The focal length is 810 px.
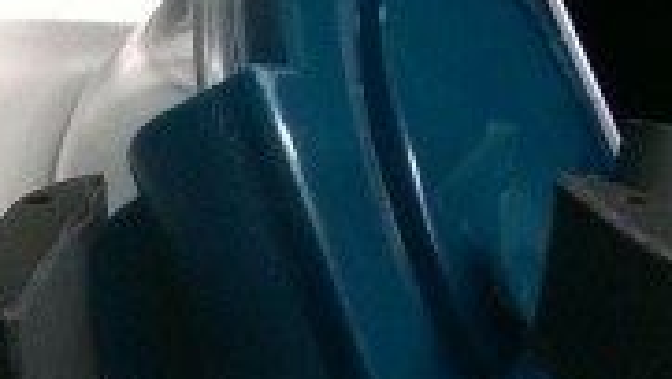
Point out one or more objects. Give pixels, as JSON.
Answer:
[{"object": "dark blue lid", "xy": [454, 183]}]

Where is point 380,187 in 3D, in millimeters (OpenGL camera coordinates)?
(5, 0, -104)

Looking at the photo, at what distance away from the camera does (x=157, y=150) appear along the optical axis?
87mm

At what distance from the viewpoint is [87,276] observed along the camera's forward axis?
0.308 feet

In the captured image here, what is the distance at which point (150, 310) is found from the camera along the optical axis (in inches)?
3.75

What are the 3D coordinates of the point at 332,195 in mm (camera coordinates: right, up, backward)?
(-1, -1, -90)

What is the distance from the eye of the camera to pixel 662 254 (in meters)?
0.088

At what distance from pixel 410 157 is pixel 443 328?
0.023m

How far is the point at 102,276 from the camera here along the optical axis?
0.096 metres

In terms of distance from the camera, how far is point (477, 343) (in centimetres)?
10.3

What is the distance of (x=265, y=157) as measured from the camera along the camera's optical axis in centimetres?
8.5

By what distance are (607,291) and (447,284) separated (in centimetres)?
1.9

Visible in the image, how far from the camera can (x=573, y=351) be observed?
10.5cm

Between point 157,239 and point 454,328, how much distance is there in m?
0.038
